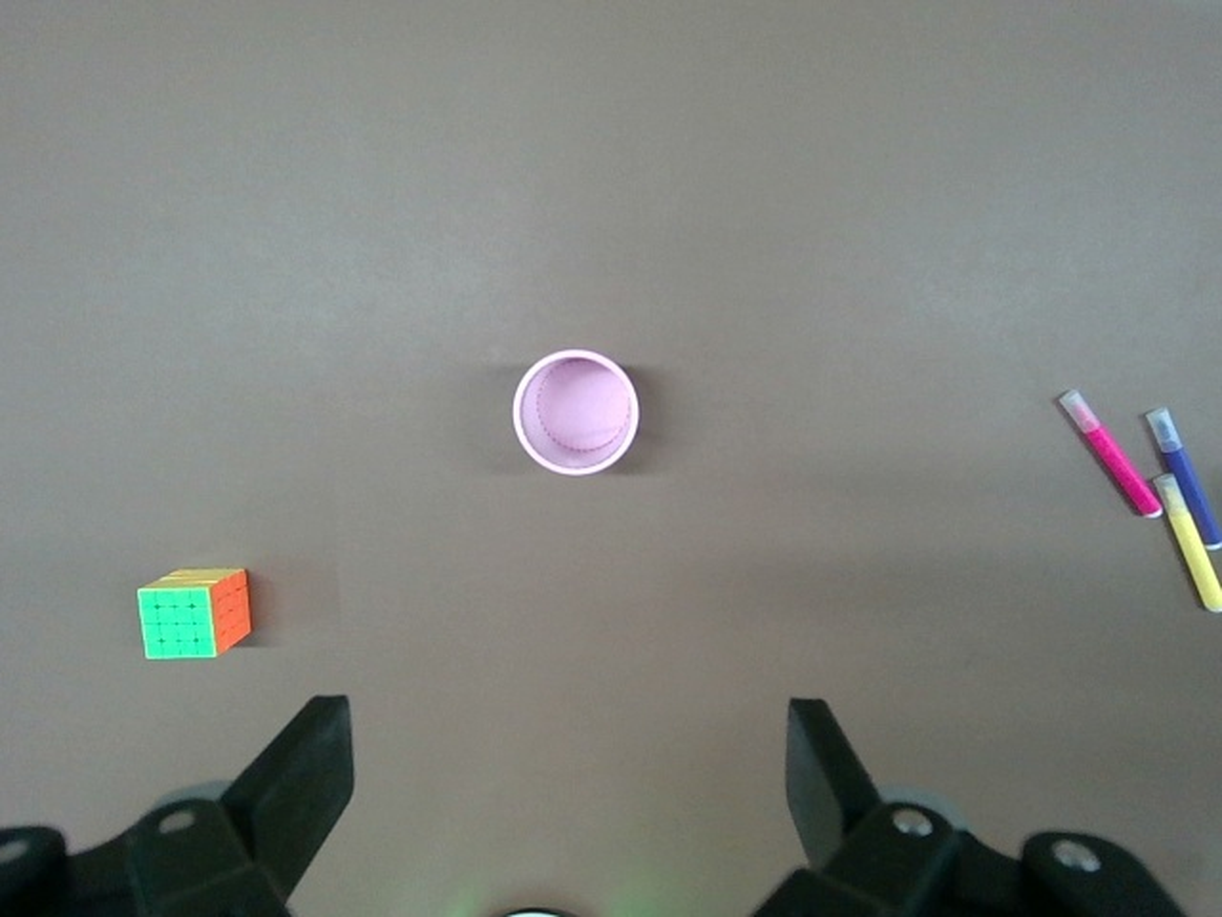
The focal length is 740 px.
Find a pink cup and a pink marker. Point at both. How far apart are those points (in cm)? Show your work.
Pink cup: at (577, 411), depth ≈ 61.8 cm
Pink marker: at (1108, 453), depth ≈ 62.0 cm
Gap across the image ≈ 45.0 cm
Depth gap = 62.0 − 61.8 = 0.2 cm
Total distance = √(gap across the image² + depth gap²) = √(45.0² + 0.2²) = 45.0 cm
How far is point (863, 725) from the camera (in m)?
0.663
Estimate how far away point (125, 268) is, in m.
0.614
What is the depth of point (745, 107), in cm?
58.9
